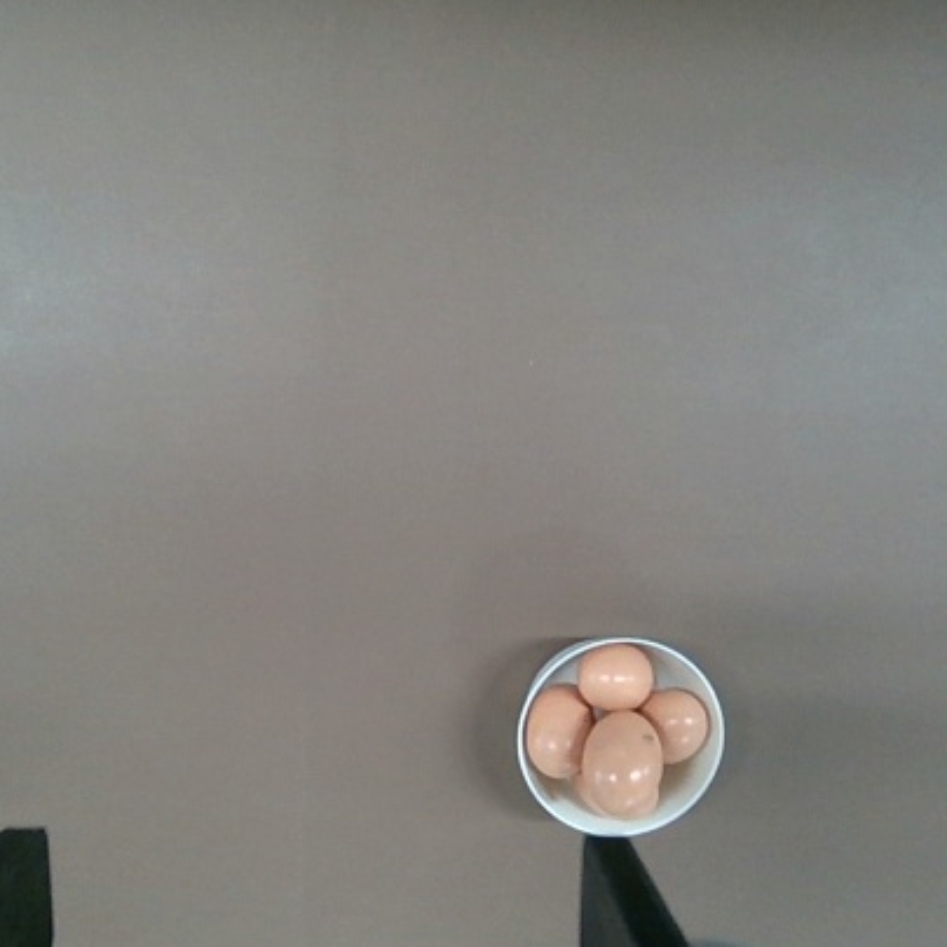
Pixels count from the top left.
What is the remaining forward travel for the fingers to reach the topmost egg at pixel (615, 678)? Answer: roughly 13.4 inches
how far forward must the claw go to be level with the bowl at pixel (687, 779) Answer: roughly 13.8 inches
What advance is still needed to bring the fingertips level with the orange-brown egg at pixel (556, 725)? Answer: roughly 13.5 inches
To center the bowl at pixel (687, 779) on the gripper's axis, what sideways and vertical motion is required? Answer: 7.6 inches to the right, 5.2 inches down
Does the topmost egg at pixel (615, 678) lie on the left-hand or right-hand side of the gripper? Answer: right
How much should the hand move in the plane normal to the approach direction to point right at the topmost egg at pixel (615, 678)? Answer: 5.7 inches to the right, 2.6 inches down
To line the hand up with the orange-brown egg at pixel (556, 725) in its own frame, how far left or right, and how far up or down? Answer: 4.4 inches to the right, 3.7 inches down
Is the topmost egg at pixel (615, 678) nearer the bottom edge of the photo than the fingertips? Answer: no
